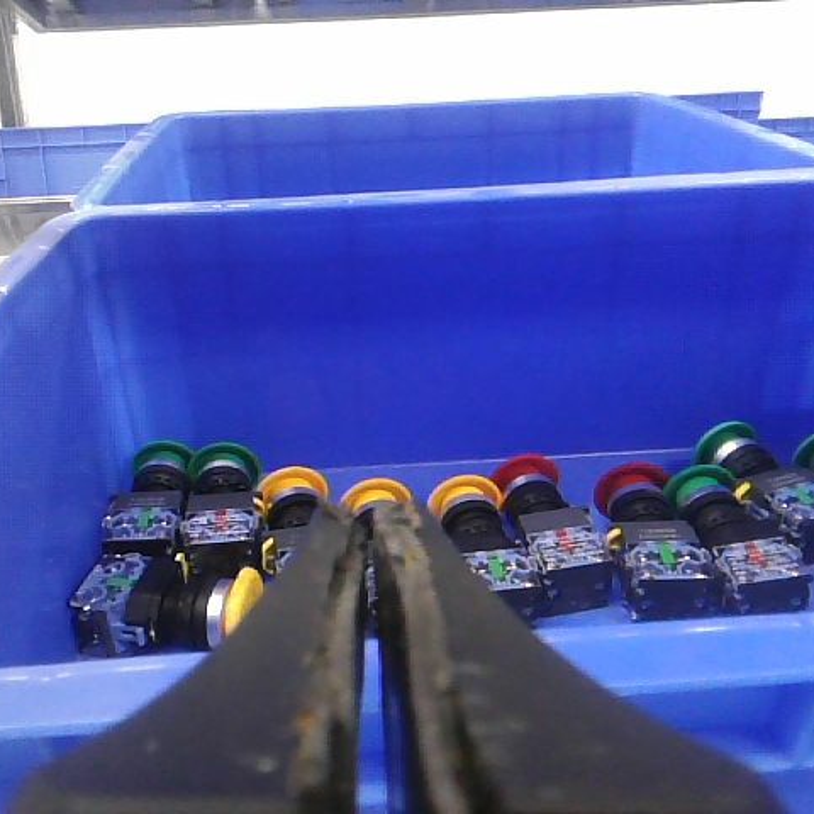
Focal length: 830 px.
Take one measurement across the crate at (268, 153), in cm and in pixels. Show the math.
True size ≈ 42.5 cm
Edge pixels: (110, 162), (759, 128)
Size in the image = √((759 − 110)² + (162 − 128)²) = 650 px
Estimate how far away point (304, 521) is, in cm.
39.7
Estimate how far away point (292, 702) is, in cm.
6.7
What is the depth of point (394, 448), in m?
0.476
